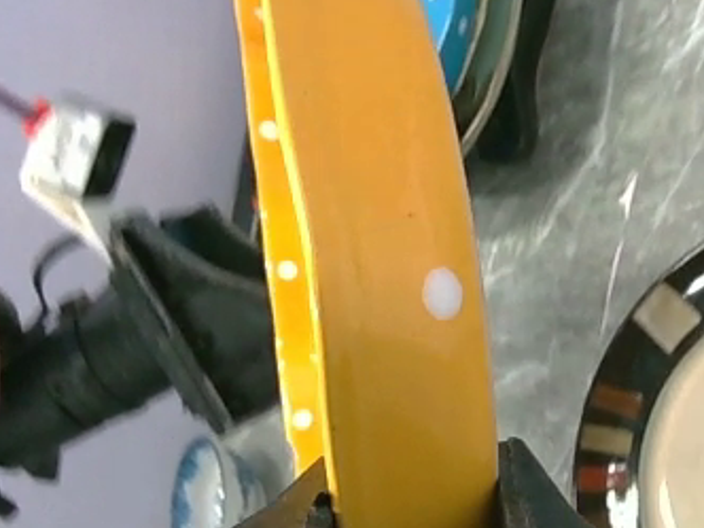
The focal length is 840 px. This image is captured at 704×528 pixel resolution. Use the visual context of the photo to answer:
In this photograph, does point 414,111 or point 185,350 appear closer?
point 414,111

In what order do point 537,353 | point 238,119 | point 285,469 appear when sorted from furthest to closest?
1. point 238,119
2. point 285,469
3. point 537,353

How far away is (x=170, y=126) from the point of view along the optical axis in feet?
2.903

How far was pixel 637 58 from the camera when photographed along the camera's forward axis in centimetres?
47.5

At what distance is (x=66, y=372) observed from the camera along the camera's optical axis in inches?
15.79

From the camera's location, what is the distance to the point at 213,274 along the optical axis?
0.361m

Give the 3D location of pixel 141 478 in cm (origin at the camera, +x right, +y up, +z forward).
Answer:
(-21.9, -22.4, 88.5)

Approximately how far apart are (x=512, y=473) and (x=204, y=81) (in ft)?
2.730

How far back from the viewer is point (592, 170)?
1.600 feet

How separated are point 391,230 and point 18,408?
345mm

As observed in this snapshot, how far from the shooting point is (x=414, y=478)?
4.23 inches

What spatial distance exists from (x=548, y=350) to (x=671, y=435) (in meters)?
0.133

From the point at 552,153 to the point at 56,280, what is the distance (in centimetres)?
52.1

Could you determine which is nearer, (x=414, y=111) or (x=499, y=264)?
(x=414, y=111)

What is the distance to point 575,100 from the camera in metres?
0.513

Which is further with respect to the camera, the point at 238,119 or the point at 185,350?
the point at 238,119

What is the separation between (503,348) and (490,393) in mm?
418

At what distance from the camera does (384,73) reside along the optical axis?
0.115 metres

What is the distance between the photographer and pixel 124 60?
2.827 ft

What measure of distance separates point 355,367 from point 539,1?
0.461m

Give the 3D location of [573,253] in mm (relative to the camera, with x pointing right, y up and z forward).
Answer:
(132, 7, 488)

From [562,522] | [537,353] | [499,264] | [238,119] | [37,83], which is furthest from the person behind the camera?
[238,119]

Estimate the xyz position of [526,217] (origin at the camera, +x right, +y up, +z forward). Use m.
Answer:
(0.112, 0.030, 0.529)
